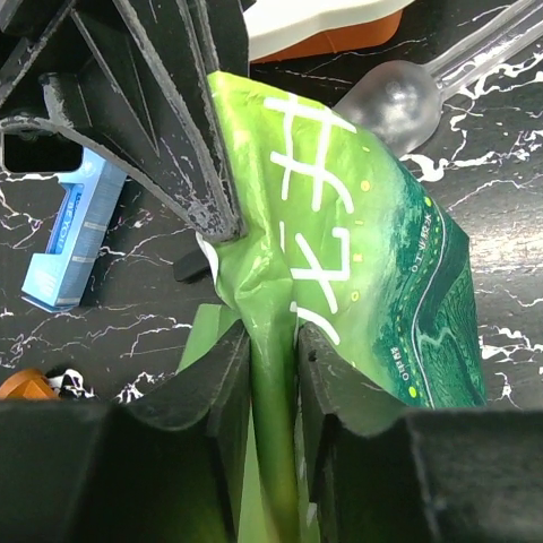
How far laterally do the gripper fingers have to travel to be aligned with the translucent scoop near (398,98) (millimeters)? 79 mm to the right
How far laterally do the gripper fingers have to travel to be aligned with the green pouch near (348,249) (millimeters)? 27 mm to the right
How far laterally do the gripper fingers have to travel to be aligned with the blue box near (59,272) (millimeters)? 182 mm to the left
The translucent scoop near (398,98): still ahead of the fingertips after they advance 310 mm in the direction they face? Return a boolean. False
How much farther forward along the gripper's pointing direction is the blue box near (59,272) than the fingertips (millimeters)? 153 mm
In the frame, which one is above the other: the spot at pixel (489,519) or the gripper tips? The gripper tips
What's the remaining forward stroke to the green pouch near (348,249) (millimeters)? 31 mm
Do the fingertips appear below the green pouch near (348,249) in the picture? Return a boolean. True
